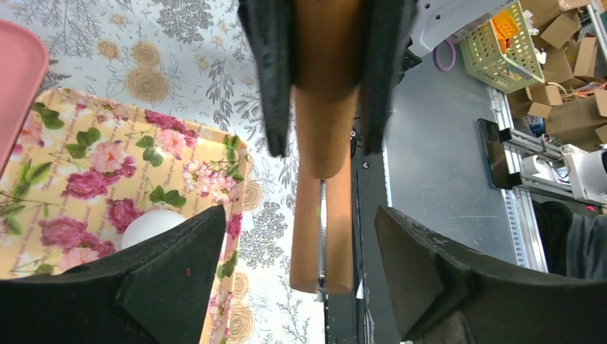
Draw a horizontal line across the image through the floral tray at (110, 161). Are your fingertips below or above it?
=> Below.
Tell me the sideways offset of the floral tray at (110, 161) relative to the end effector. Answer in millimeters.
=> Left by 198 mm.
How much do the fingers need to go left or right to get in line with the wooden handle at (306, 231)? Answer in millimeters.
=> Right by 3 mm.
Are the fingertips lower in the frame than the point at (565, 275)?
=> No.
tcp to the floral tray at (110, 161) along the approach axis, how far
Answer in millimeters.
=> ~131 mm.
